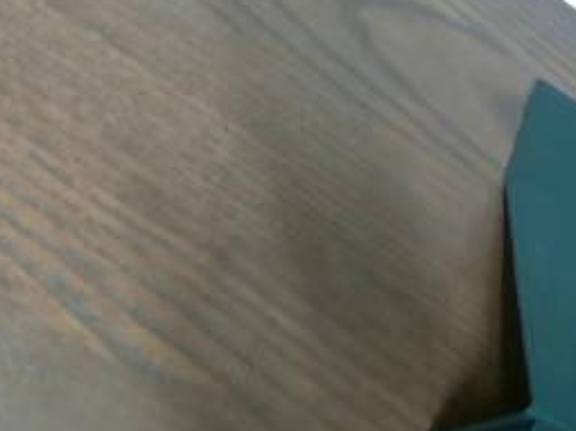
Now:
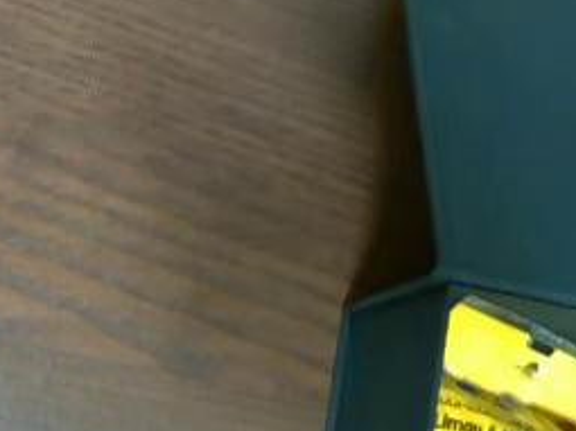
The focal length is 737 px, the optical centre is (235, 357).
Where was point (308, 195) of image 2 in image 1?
[414, 346]
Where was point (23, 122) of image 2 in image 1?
[223, 239]
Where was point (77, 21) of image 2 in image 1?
[278, 180]
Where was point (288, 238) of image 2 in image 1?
[393, 374]
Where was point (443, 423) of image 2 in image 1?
out of view
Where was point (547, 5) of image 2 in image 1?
out of view
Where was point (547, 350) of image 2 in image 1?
out of view
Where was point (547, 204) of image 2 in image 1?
out of view
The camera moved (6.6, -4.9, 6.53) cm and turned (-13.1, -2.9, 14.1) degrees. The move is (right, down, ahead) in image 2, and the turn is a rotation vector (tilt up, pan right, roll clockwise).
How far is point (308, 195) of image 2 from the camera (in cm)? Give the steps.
Same point in image 1: (414, 346)
Lens distortion: small
Without the rotation = (414, 346) rotated by (13.1, 2.9, -14.1) degrees = (431, 123)
Disparity in x = 431 - 308 = 123 px
Pixels from centre = 431 - 235 = 196 px
Depth = (focal length × move right - pixels from centre × move ahead) / disparity = (737 × 6.6 - 196 × 6.53) / 123 = (4864.2 - 1279.88) / 123 = 3584.32 / 123 = 29.1 cm
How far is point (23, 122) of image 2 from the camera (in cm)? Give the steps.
Same point in image 1: (223, 239)
Lens distortion: small
Without the rotation = (223, 239) rotated by (13.1, 2.9, -14.1) degrees = (209, 61)
Disparity in x = 209 - 23 = 186 px
Pixels from centre = 209 - 235 = -26 px
Depth = (focal length × move right - pixels from centre × move ahead) / disparity = (737 × 6.6 - (-26) × 6.53) / 186 = (4864.2 - (-169.78)) / 186 = 5033.98 / 186 = 27.1 cm
